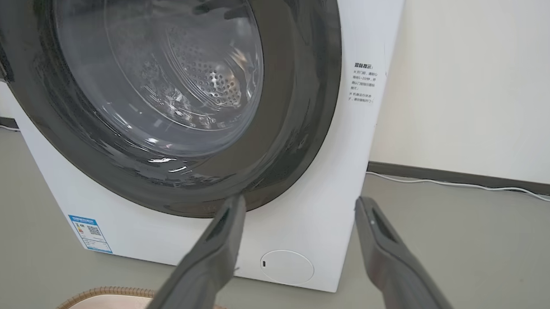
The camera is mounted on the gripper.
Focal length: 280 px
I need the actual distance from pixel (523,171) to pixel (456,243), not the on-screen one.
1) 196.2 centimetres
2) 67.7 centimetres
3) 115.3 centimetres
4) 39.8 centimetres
4

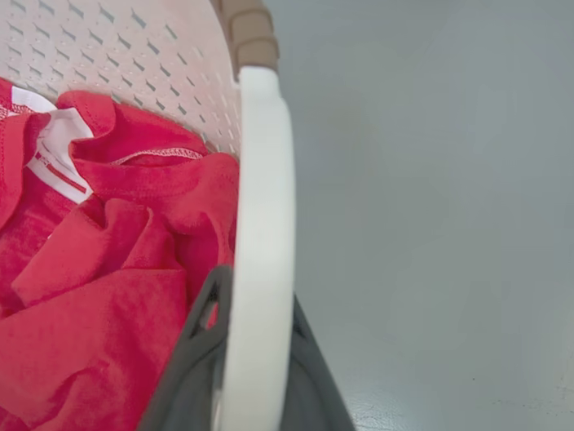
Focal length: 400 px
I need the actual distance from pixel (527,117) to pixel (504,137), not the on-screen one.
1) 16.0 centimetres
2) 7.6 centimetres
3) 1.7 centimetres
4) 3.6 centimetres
3

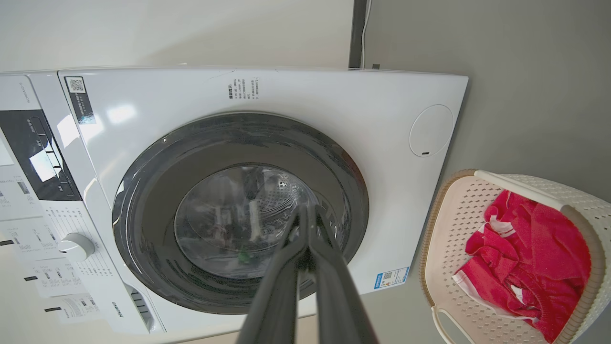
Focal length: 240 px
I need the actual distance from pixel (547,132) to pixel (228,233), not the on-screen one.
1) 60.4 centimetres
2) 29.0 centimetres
1

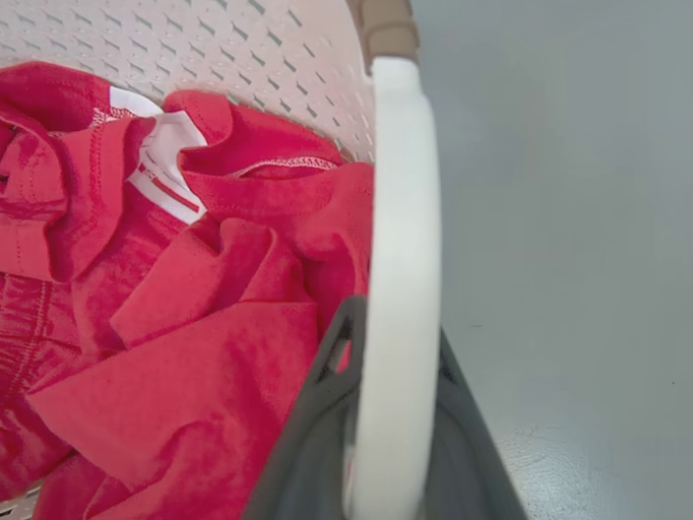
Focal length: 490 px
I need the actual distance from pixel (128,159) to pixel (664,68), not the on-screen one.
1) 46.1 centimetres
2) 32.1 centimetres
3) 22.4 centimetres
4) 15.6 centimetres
3

